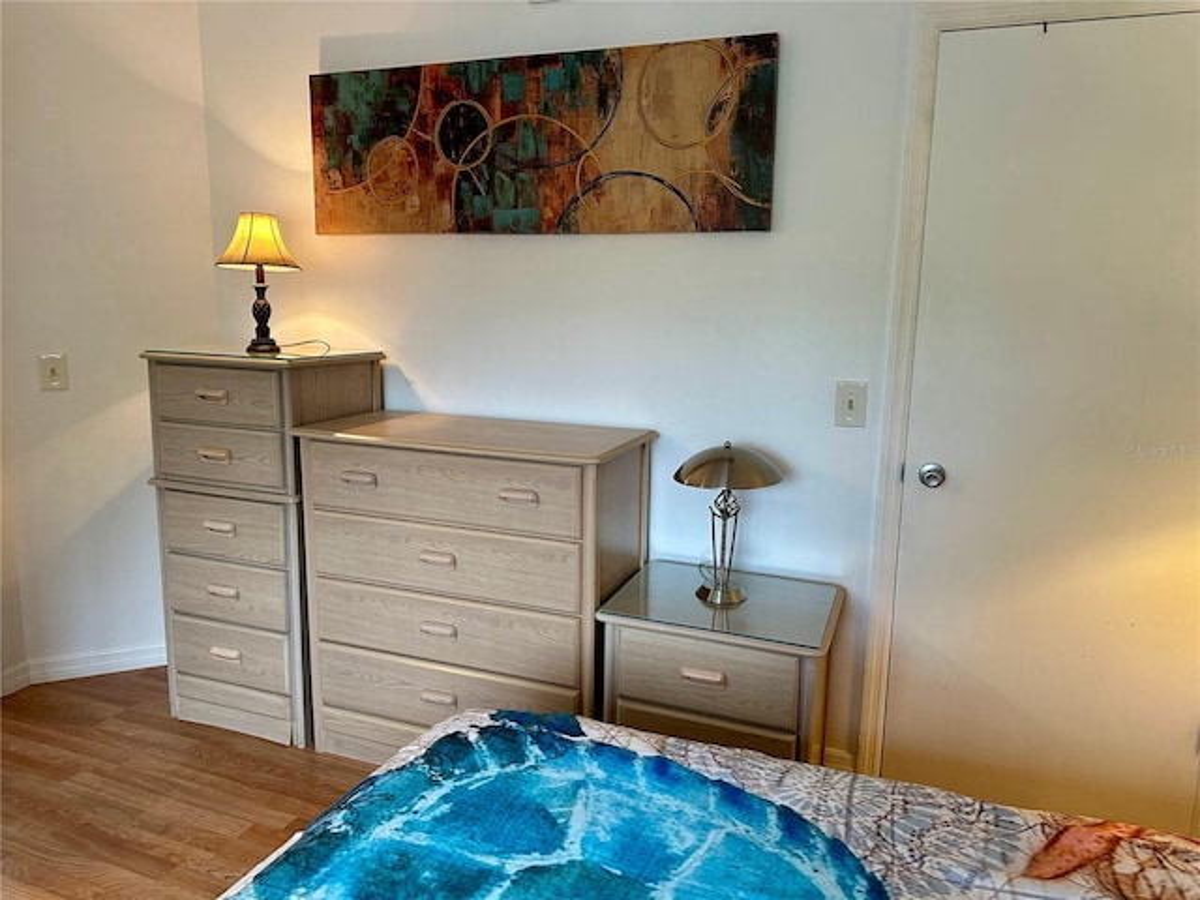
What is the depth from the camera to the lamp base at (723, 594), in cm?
219.0
